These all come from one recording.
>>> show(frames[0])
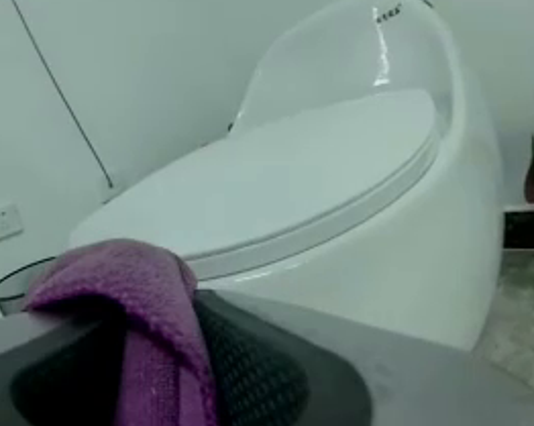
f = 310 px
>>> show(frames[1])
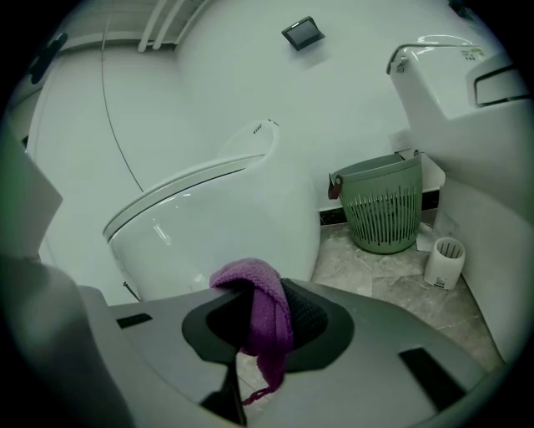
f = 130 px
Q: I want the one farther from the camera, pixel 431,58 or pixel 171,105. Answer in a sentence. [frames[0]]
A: Between pixel 431,58 and pixel 171,105, the greater distance from the camera belongs to pixel 171,105.
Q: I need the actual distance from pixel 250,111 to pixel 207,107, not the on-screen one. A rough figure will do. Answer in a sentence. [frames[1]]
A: The distance from pixel 250,111 to pixel 207,107 is 49 centimetres.
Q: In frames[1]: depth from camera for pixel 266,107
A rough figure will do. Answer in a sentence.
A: From where the picture was taken, pixel 266,107 is about 64 centimetres away.
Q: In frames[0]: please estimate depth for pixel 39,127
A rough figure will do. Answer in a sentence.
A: Pixel 39,127 sits 70 centimetres from the camera.
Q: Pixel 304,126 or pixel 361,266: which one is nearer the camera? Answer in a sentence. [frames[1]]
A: Looking at pixel 304,126 and pixel 361,266, what sits nearer the lens is pixel 361,266.
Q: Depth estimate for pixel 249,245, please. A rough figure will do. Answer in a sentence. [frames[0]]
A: Measured from the camera, pixel 249,245 is 19 centimetres away.
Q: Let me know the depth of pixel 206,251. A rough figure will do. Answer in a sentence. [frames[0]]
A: Pixel 206,251 is at a depth of 19 centimetres.
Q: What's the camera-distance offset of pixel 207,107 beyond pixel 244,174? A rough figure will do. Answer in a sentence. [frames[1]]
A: Compared with pixel 244,174, pixel 207,107 is farther from the lens by 62 centimetres.
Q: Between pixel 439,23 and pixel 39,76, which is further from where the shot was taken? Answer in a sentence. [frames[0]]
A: Given pixel 39,76 and pixel 439,23, the farther one from the lens is pixel 39,76.
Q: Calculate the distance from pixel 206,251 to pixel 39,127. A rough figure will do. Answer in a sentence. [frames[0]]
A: The vector from pixel 206,251 to pixel 39,127 has a length of 84 centimetres.
